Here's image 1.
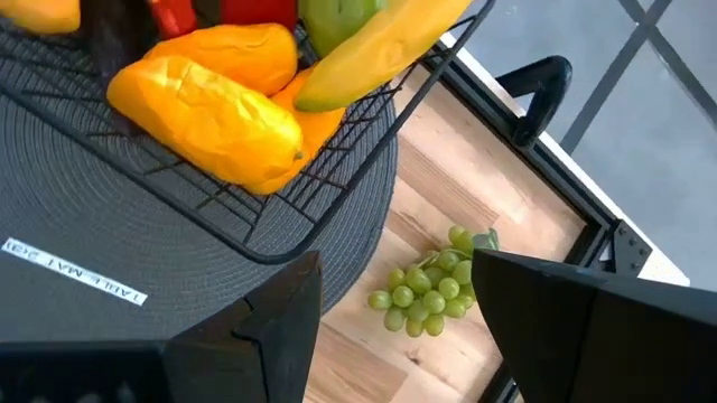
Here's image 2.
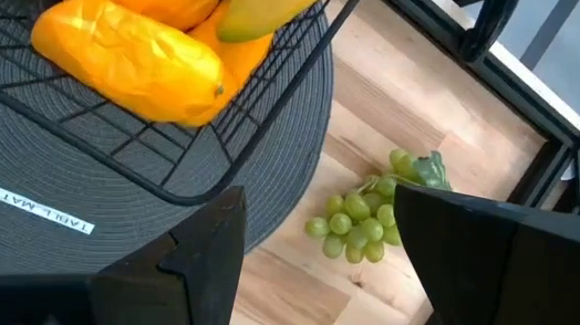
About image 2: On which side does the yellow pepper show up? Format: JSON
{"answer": "left"}

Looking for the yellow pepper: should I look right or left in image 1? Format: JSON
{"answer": "left"}

